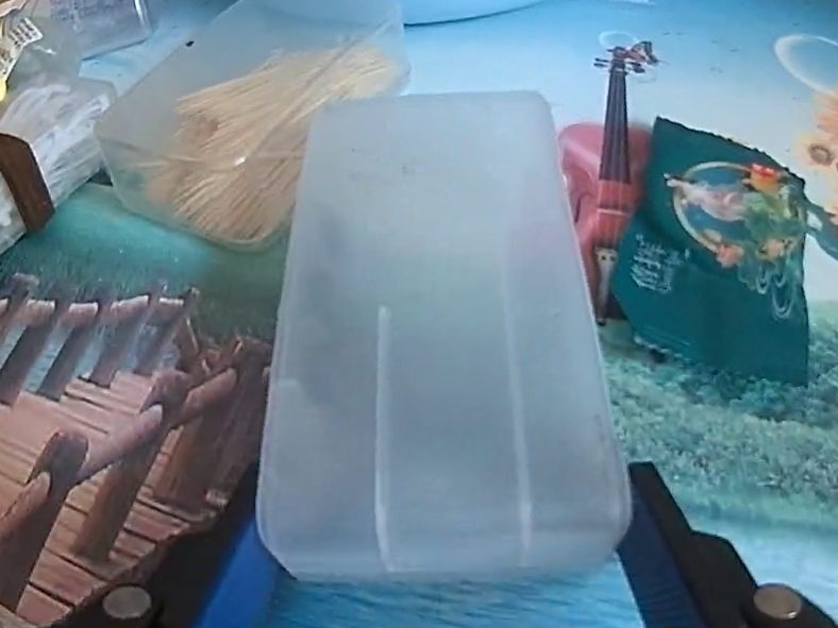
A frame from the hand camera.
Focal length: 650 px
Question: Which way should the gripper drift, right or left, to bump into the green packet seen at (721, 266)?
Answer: Right.

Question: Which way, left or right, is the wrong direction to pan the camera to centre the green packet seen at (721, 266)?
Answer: Left.

